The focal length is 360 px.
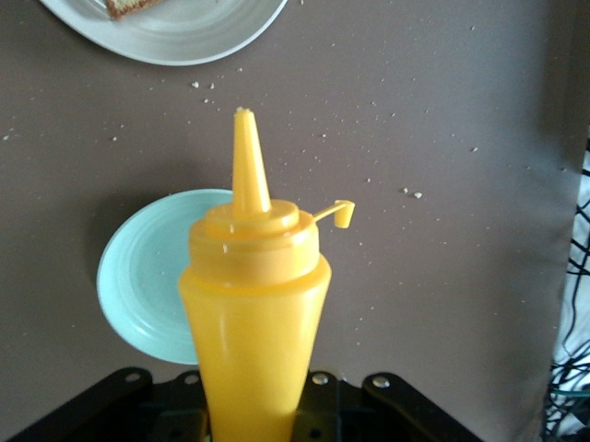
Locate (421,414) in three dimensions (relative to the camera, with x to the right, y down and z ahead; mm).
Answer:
(34, 53, 97)

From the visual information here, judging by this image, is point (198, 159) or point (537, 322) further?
point (537, 322)

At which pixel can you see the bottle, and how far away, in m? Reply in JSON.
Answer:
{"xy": [253, 312], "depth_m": 0.088}

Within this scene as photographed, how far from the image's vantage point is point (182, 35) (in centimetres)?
26.4

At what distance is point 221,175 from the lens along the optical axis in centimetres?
32.6

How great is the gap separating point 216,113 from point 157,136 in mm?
53

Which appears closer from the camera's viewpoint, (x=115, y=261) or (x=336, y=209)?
(x=115, y=261)

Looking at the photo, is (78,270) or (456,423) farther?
(78,270)

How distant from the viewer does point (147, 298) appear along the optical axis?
0.354m

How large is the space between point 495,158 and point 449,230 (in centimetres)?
9.5

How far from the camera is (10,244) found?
12.05 inches

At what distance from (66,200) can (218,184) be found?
0.128 m

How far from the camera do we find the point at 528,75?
1.192 feet

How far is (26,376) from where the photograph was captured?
36.4 centimetres

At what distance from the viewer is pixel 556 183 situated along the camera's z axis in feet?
1.430

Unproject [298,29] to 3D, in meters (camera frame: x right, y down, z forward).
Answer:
(0.001, -0.160, 0.292)

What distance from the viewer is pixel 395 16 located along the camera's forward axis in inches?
12.06

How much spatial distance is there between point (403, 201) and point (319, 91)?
152 mm
